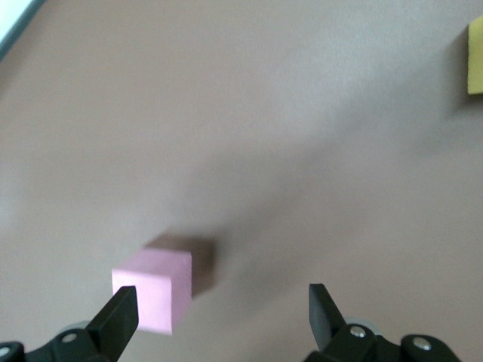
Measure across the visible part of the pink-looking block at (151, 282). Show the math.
Real size: about 8.7 cm
Edge pixels: (151, 248), (151, 331)
Size in the image = 331 - 248 = 83 px
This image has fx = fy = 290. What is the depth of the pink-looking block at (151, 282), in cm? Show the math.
Distance = focal length * real size / size in the image = 290 * 8.7 / 83 = 30.4 cm
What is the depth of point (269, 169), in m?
0.30
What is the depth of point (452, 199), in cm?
27.4
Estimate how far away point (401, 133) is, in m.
0.27
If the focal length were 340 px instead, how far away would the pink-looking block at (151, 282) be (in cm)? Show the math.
Distance = focal length * real size / size in the image = 340 * 8.7 / 83 = 35.6 cm
